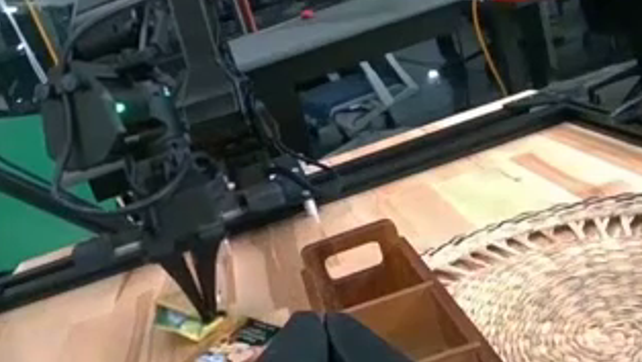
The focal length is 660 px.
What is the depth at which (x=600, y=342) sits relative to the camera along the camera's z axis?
1.257ft

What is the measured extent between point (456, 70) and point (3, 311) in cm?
304.1

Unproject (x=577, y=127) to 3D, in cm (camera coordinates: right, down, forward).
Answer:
(27.8, -5.6, 75.0)

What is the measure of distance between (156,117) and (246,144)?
24.7 centimetres

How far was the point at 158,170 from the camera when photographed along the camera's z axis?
1.639 feet

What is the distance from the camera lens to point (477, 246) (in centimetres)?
54.2

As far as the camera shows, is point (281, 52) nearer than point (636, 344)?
No

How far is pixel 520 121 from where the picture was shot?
31.57 inches

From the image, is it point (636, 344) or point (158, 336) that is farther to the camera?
point (158, 336)

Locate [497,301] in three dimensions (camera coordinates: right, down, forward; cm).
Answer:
(11.8, 8.2, 45.4)

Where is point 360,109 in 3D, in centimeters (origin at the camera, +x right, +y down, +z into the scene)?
(19.8, -36.5, 350.3)

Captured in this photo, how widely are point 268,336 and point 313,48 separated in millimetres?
658

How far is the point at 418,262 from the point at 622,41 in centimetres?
265.7

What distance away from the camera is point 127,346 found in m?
0.562

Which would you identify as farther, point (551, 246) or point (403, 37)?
point (403, 37)

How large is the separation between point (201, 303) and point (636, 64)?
2601 millimetres

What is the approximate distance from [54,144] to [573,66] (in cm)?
315.8

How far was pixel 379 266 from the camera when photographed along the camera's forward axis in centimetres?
45.8

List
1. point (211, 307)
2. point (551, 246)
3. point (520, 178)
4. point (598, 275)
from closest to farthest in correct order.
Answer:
point (598, 275)
point (551, 246)
point (211, 307)
point (520, 178)

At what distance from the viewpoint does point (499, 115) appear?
84.2 cm

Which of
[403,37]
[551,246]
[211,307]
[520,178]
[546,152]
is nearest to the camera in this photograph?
[551,246]

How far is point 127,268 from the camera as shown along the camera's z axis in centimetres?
75.8

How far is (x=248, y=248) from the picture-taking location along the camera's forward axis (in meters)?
0.703
